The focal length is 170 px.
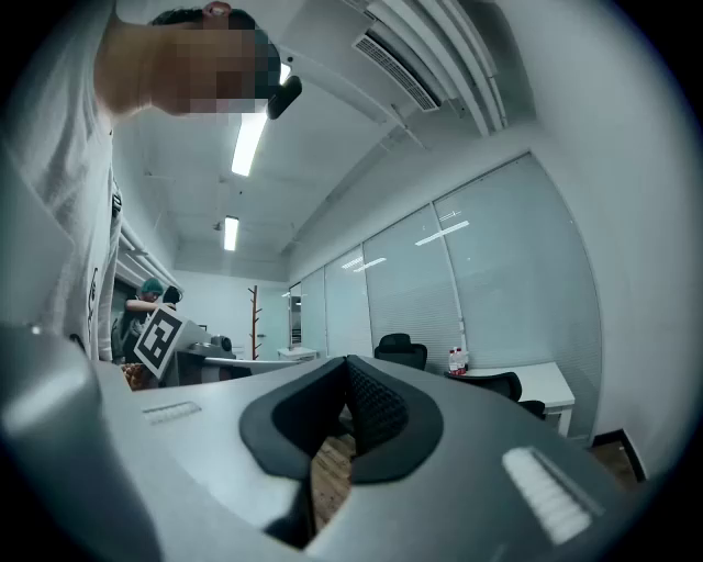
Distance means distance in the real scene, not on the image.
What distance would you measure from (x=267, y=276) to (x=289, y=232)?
5.398 ft

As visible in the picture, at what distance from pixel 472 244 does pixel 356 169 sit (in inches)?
82.88

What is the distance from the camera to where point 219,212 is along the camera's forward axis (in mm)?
2595

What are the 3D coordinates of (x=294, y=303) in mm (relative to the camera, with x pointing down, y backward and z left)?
(676, -4472, 1596)

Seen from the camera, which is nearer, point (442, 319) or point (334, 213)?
point (442, 319)

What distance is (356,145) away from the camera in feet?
6.02

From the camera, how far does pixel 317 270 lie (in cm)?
341.5

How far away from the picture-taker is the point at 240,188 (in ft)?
7.29

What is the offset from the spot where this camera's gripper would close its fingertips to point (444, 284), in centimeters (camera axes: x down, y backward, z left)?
(-0.1, -134.9, -88.0)

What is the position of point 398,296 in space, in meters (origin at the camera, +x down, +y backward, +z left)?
(0.204, -1.875, -0.533)

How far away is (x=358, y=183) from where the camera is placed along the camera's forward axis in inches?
100.99

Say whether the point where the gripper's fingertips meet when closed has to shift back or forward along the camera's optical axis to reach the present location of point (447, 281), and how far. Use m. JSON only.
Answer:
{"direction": "forward", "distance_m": 1.325}

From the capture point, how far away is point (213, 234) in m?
3.23

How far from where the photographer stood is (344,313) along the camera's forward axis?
103.88 inches

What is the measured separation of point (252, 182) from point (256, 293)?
178.9 cm

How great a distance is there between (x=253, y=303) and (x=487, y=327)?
2.38 meters

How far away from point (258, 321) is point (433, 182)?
4.78 meters

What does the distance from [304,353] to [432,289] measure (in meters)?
2.73

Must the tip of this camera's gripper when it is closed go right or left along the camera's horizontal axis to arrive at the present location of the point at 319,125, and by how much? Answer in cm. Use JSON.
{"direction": "left", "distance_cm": 37.9}

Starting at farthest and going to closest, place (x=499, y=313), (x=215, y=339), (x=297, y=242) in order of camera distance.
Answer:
(x=297, y=242), (x=499, y=313), (x=215, y=339)

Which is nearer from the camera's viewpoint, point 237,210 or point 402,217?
point 402,217

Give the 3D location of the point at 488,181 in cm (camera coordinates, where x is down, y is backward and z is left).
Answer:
(-88.3, -111.9, -122.8)

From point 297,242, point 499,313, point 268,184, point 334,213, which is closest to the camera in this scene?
point 499,313

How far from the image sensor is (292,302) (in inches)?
181.38

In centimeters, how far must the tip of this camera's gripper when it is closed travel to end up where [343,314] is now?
259.9

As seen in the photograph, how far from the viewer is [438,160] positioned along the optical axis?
4.936ft

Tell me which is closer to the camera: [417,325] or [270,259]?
[417,325]
